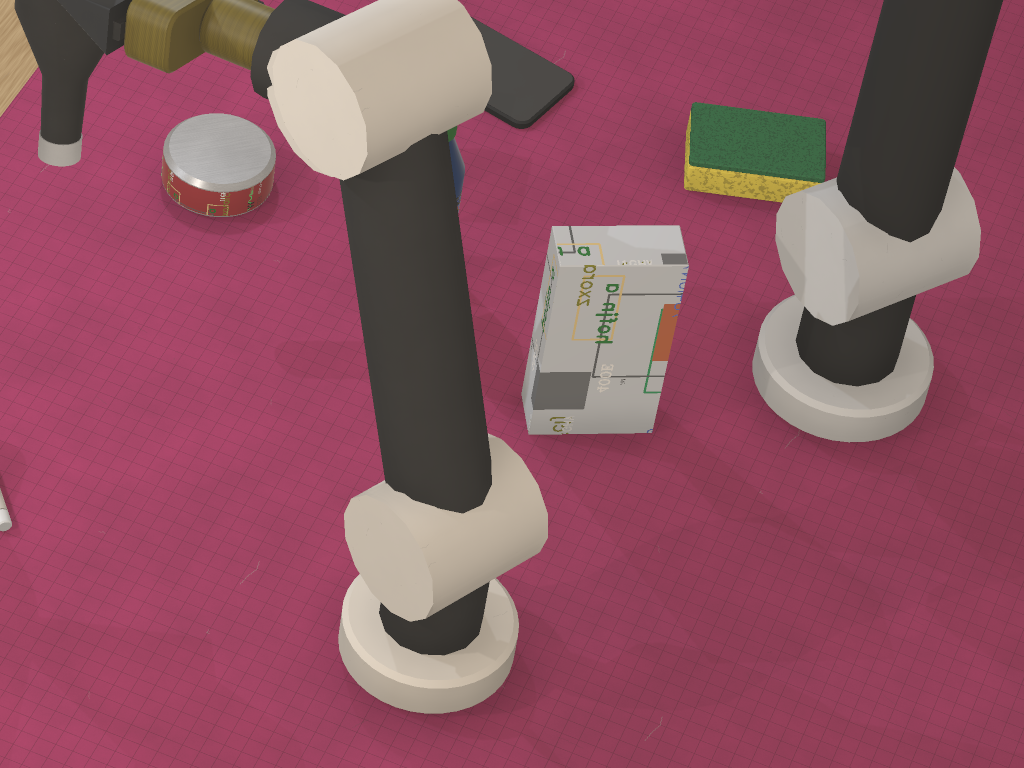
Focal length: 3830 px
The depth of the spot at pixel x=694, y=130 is 9.8 feet.
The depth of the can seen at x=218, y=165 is 9.4 feet.
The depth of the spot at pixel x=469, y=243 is 9.5 feet.
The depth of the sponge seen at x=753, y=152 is 9.7 feet.
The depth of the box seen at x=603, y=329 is 8.9 feet.
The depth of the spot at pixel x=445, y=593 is 8.2 feet.
